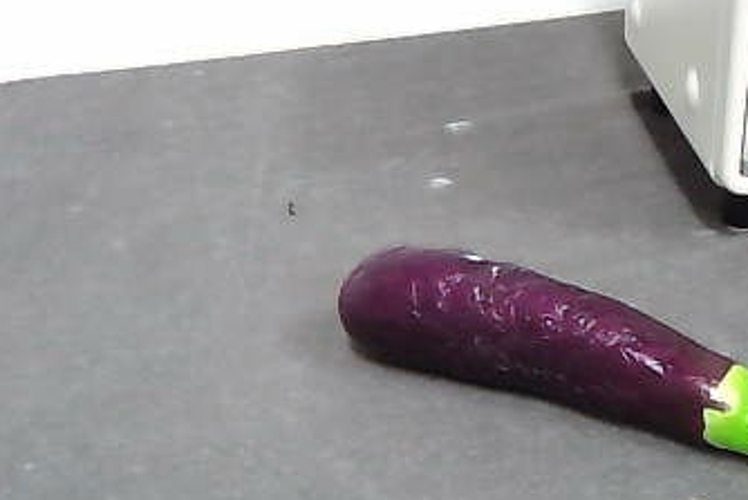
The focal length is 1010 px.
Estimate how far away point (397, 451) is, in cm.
33.9
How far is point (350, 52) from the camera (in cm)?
71.6
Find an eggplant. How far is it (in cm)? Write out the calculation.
Pixel: (449, 312)
Edges: (566, 404), (595, 294)
Size in pixels = √((595 - 566)² + (404 - 294)²) = 114 px
True size ≈ 3.8 cm
Distance = focal length × true size / size in pixels = 1010 × 3.8 / 114 = 33.7 cm
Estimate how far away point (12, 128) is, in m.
0.652
